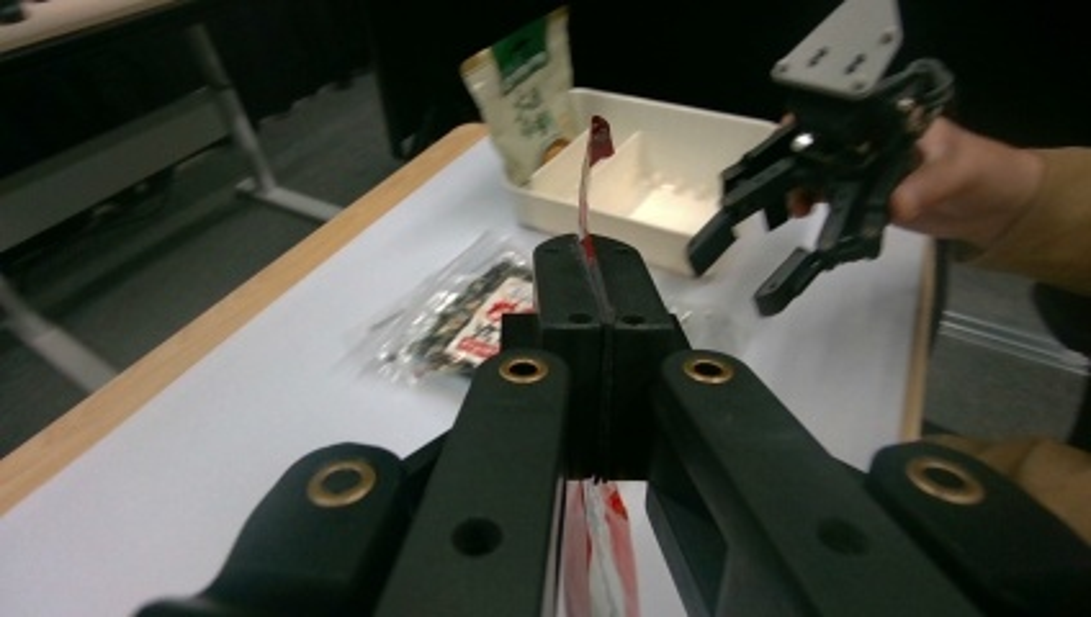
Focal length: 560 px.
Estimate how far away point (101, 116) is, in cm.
158.3
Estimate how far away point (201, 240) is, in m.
1.770
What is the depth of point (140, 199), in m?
1.919
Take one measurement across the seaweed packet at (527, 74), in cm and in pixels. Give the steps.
Real span ≈ 12.3 cm
Edges: (510, 35), (561, 147)
Span in pixels = √((561 − 510)² + (147 − 35)²) = 123 px
